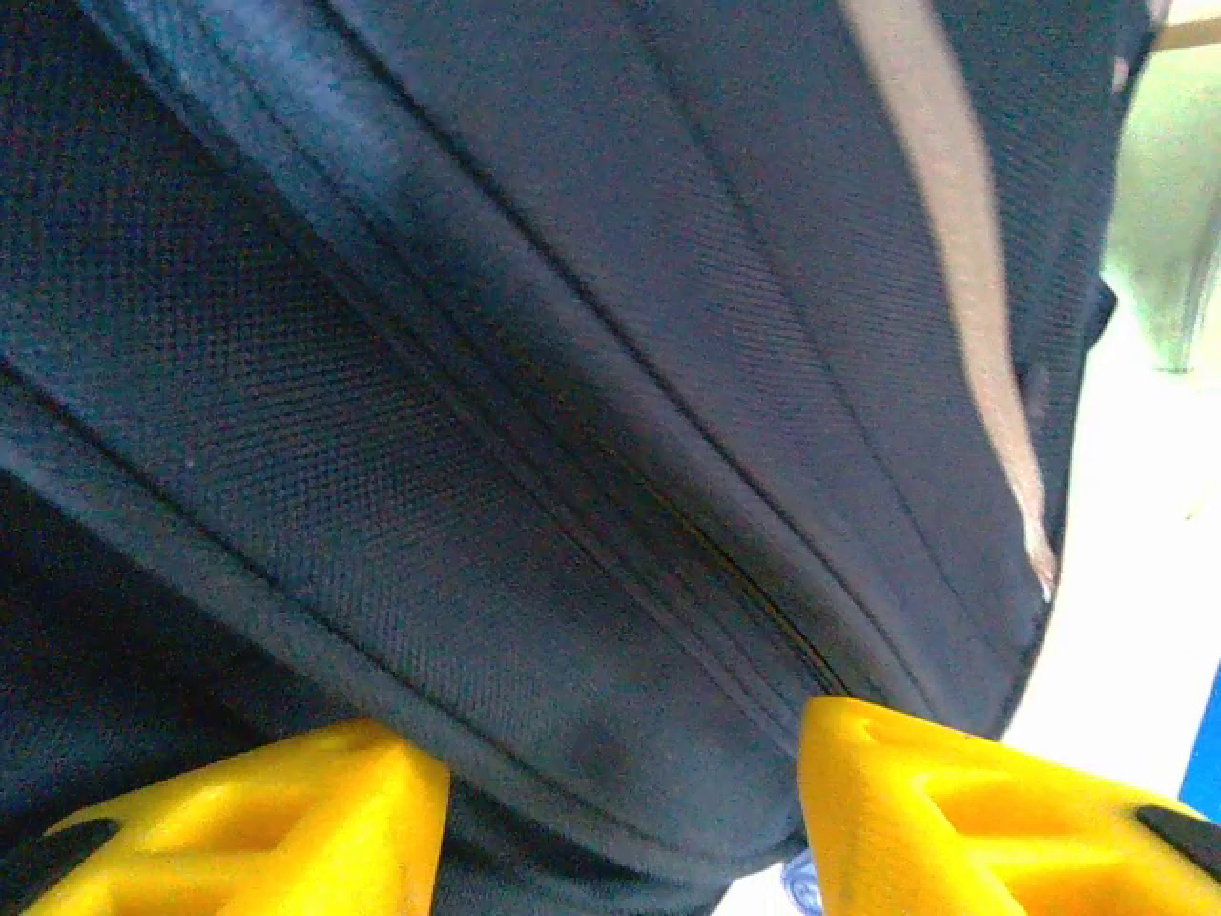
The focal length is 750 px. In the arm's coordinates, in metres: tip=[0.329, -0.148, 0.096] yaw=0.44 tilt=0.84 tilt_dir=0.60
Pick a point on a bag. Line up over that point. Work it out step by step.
Bag: at (573, 382)
Spot straight below the gripper: (599, 721)
Error right in the image ≈ -0.004 m
Error up in the image ≈ 0.046 m
Image right, in the arm's axes = (cos(yaw), sin(yaw)) = (cos(0.44), sin(0.44)) = (0.905, 0.426)
Image up, in the arm's axes = (-sin(yaw), cos(yaw)) = (-0.426, 0.905)
Move = error right * image right + error up * image up = -0.004 * (0.905, 0.426) + 0.046 * (-0.426, 0.905) = (-0.023, 0.040) m
Target = tip + move = (0.329, -0.148) + (-0.023, 0.040) = (0.306, -0.108) m
Distance to move = sqrt((-0.023)^2 + 0.040^2) = 0.046 m
Lined up before moving (within 0.02 m)? 0.046 >= 0.02, so no
